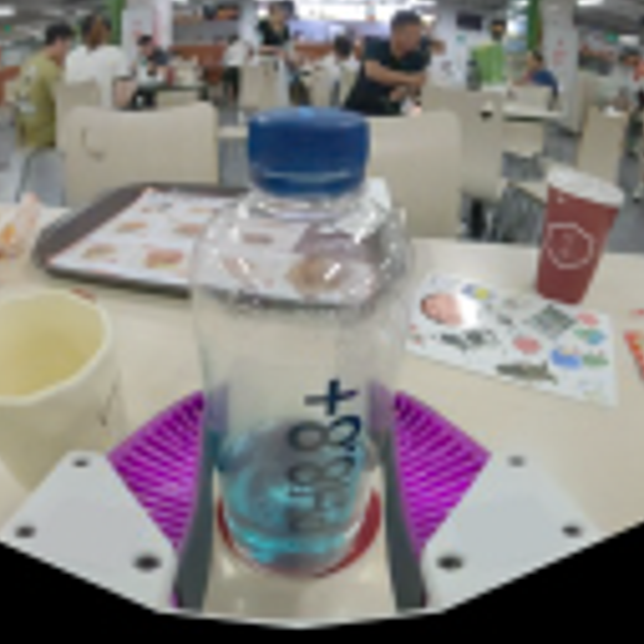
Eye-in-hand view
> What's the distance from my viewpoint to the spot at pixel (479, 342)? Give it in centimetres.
37.4 centimetres.
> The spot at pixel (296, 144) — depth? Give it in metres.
0.084 metres.
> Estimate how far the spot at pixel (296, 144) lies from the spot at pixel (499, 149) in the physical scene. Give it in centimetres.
173.8 centimetres.
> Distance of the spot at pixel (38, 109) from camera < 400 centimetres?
Yes.
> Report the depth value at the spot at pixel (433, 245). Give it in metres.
0.535 metres.
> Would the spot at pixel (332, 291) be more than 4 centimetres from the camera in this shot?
Yes.
